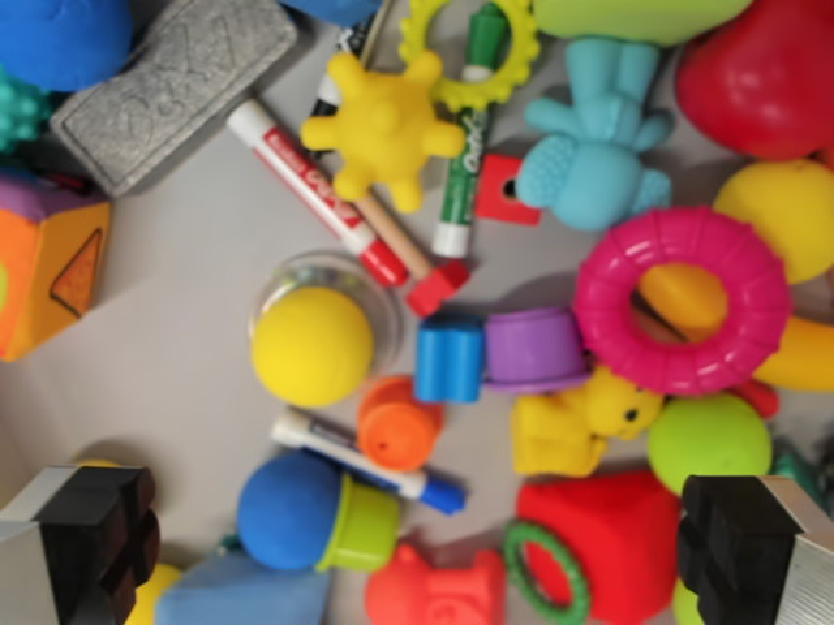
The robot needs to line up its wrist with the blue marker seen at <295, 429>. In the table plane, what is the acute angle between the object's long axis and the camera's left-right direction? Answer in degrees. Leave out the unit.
26

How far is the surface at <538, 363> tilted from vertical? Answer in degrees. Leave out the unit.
73

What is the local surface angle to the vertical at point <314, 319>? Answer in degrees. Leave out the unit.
46

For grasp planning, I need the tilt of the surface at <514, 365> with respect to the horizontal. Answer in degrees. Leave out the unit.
33

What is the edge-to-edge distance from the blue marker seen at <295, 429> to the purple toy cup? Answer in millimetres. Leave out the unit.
77

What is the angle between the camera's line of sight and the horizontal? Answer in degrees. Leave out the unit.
74

